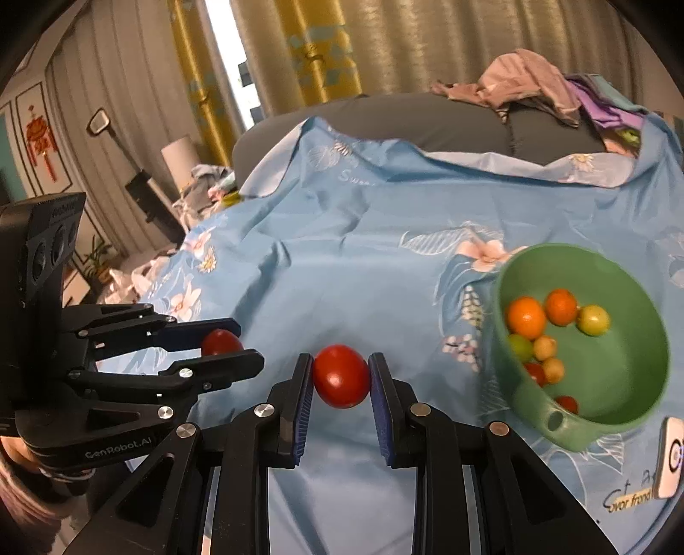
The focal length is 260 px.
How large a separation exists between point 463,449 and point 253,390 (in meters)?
0.243

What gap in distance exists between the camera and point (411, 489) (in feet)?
0.501

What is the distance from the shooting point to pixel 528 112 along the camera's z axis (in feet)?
1.266

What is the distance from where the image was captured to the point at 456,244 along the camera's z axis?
318mm

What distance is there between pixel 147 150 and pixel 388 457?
1773 mm

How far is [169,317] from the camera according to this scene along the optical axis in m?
0.143

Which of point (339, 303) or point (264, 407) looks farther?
point (339, 303)

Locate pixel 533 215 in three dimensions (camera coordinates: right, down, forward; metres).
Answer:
(0.342, -0.137, 0.361)

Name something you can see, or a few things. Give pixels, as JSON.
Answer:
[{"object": "green bowl", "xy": [633, 410]}]

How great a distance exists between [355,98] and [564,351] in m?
0.718

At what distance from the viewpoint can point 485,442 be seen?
0.061 m

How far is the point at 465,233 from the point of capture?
0.318 metres

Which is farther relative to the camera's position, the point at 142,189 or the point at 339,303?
the point at 142,189

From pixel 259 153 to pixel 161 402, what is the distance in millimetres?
728

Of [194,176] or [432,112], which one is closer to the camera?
[432,112]

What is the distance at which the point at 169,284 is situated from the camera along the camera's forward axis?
0.454 metres

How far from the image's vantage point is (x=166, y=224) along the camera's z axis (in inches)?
47.09

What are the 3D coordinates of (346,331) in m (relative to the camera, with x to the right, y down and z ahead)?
(0.007, 0.044, 0.294)
